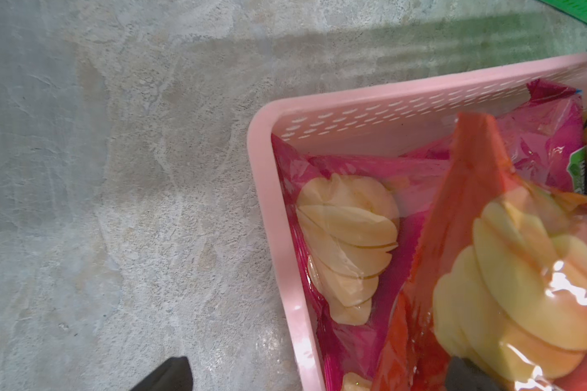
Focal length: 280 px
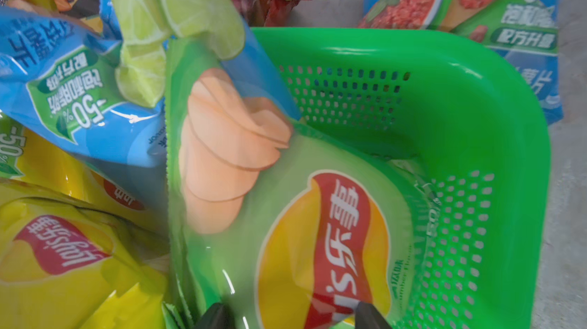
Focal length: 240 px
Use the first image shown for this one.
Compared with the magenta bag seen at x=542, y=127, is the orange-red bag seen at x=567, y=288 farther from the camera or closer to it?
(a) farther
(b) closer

(b)

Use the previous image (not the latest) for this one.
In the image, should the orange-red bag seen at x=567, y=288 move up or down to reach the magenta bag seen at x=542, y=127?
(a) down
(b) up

(b)

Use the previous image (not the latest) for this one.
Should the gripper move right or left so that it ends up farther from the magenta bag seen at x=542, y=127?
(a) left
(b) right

(a)

